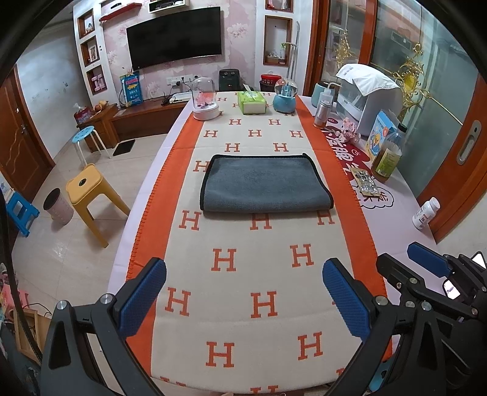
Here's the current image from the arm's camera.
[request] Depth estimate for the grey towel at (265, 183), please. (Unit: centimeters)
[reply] ~44.2 centimeters
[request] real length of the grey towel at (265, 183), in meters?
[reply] ~0.299 meters
